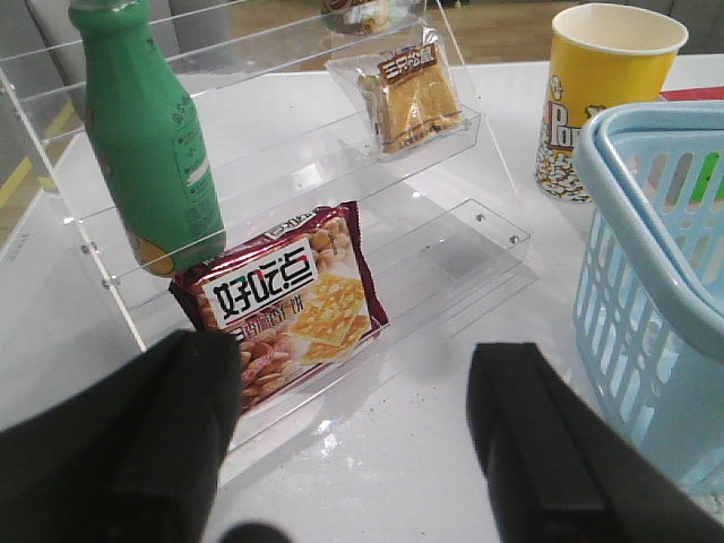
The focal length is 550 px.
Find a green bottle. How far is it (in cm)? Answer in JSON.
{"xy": [141, 119], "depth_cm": 31.9}
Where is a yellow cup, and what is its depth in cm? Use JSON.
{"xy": [614, 51], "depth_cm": 48.6}
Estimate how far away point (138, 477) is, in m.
0.074
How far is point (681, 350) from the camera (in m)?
0.296
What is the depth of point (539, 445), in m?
0.081
